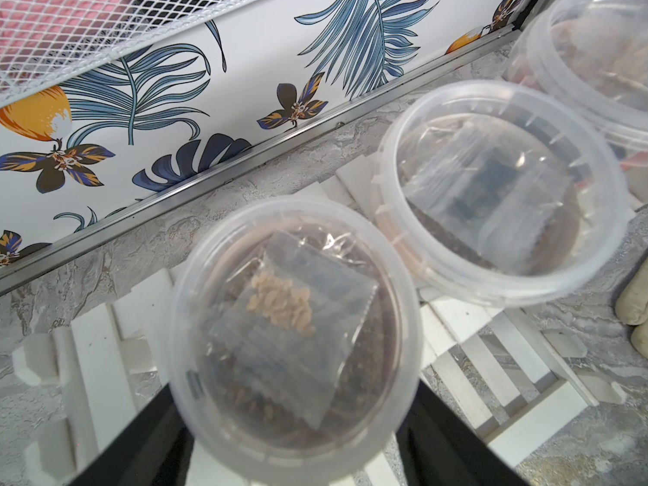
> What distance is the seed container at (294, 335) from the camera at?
The seed container at (294, 335) sits about 3.2 in away.
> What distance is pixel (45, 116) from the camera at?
Pixel (45, 116) sits about 11.4 in away.
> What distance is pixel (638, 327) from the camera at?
Pixel (638, 327) sits about 16.4 in away.
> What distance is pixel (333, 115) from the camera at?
Pixel (333, 115) sits about 20.8 in away.
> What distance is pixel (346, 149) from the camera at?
Pixel (346, 149) sits about 19.7 in away.
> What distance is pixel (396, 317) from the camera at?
Pixel (396, 317) sits about 3.3 in away.
